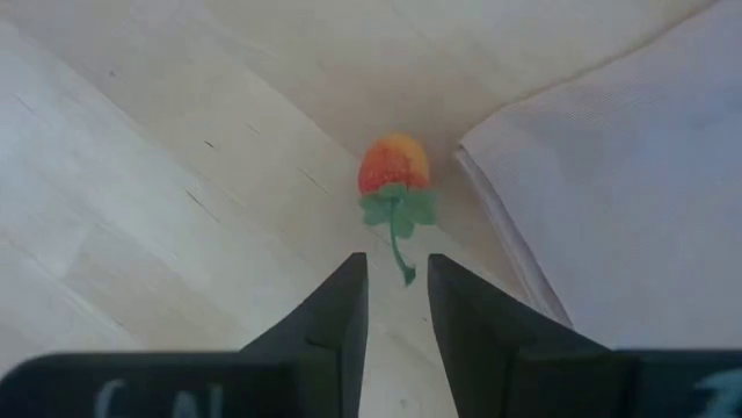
am I lined up on the pale cloth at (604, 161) to within 4 centimeters
True or false? false
how far away is the pale cloth from the camera in this shot 11.2 centimeters
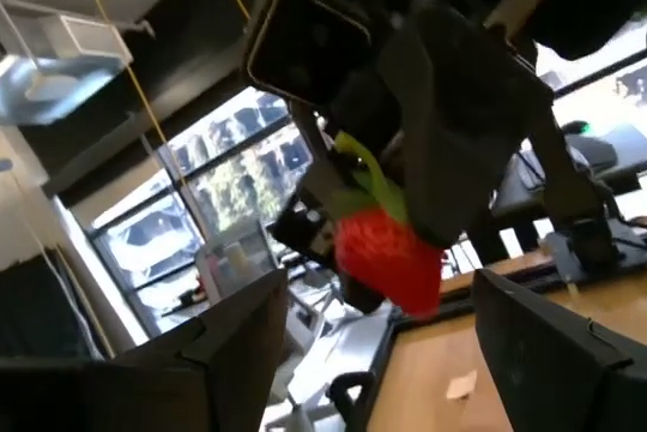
how far away is the red strawberry from the camera in this shot 11.2 centimeters
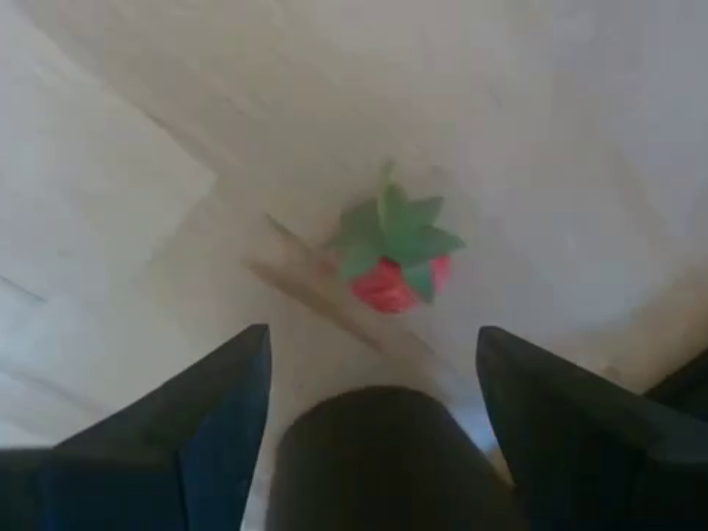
how far away is the small red strawberry from the camera in this shot 14.4 centimeters
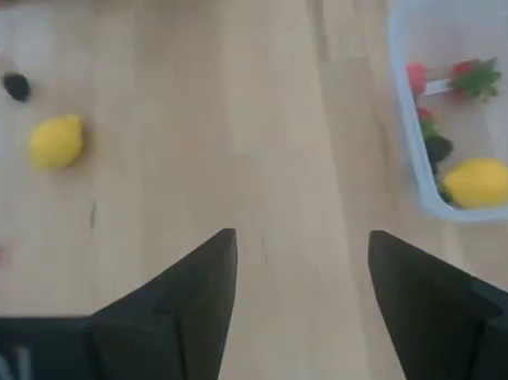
how far away is the strawberry at (474, 76) from the camera in this shot 30.7 centimeters
